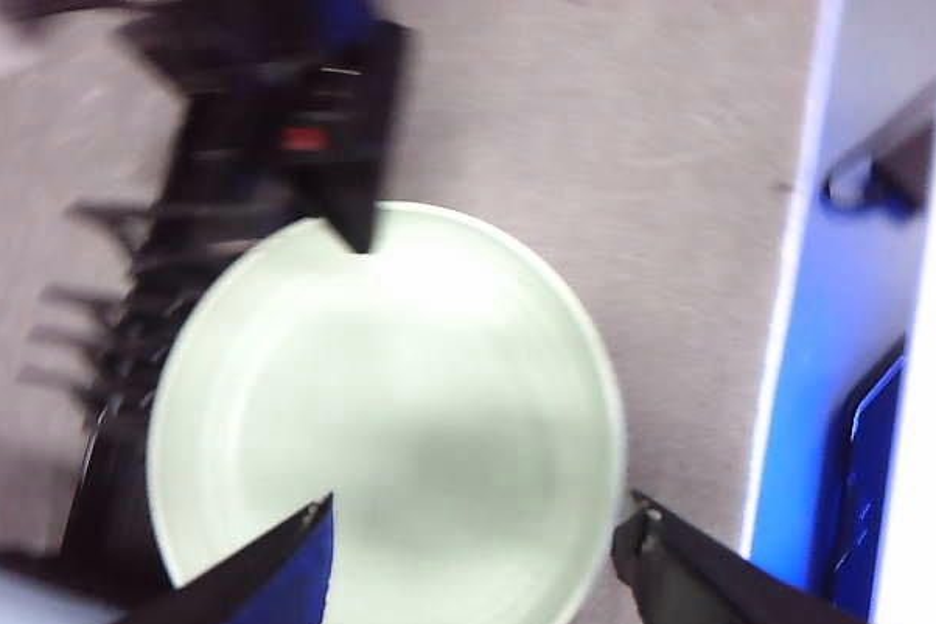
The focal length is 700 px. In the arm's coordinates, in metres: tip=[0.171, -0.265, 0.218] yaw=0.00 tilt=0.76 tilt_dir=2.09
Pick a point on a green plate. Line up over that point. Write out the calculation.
Green plate: at (392, 469)
Where the gripper would land: (693, 563)
Error right in the image ≈ -0.112 m
Error up in the image ≈ 0.040 m
Image right, in the arm's axes = (cos(yaw), sin(yaw)) = (cos(0.00), sin(0.00)) = (1.000, 0.000)
Image up, in the arm's axes = (-sin(yaw), cos(yaw)) = (0.000, 1.000)
Move = error right × image right + error up × image up = -0.112 × (1.000, 0.000) + 0.040 × (0.000, 1.000) = (-0.112, 0.040) m
Goal = tip + move = (0.171, -0.265) + (-0.112, 0.040) = (0.059, -0.225) m
Length of the move = √((-0.112)² + 0.040²) = 0.119 m
Lined up already (within 0.02 m)? 0.119 ≥ 0.02, so no
